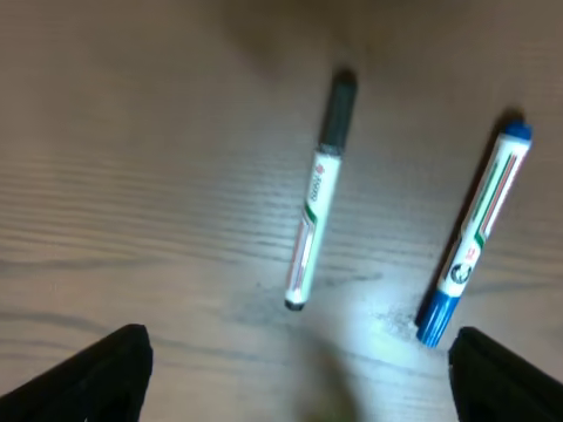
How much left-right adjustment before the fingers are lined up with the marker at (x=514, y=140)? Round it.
0.11 m to the right.
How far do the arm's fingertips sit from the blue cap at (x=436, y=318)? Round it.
0.16 m.
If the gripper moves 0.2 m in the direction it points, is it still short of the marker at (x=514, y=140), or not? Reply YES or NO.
NO.
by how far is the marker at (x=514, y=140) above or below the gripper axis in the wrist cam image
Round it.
0.02 m up.
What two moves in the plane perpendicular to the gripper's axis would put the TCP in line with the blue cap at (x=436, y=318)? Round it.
0.08 m to the right and 0.08 m down.
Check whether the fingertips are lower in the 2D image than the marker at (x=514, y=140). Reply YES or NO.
YES.
